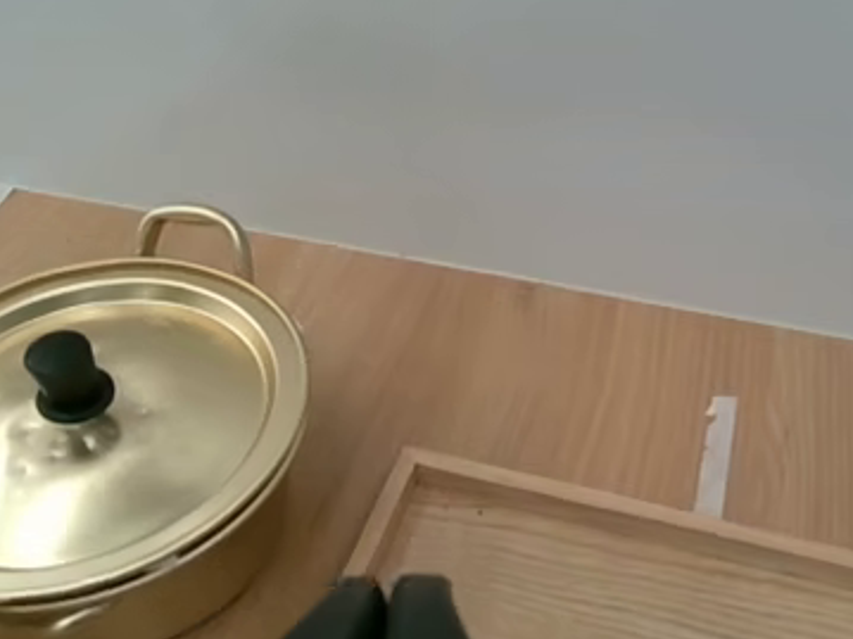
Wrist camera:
Prompt: In a horizontally flipped print of this photo, which half, right or left, should you tell a friend to check for the black knob?
A. right
B. left
Response: A

Prompt: If something struck the black knob on its left as seen in the photo, would the black knob move toward the middle or the edge of the frame?
A. the edge
B. the middle
Response: B

